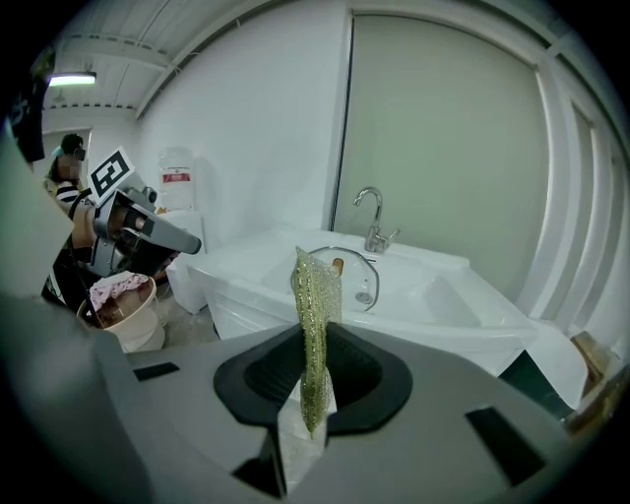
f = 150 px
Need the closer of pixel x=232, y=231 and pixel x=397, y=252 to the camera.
pixel x=397, y=252

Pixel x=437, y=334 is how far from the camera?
8.1 in

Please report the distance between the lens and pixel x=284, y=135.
25.8 in

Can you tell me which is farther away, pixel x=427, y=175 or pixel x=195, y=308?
pixel x=195, y=308

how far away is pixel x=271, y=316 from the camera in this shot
12.8 in

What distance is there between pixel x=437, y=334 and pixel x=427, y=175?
30.9 in

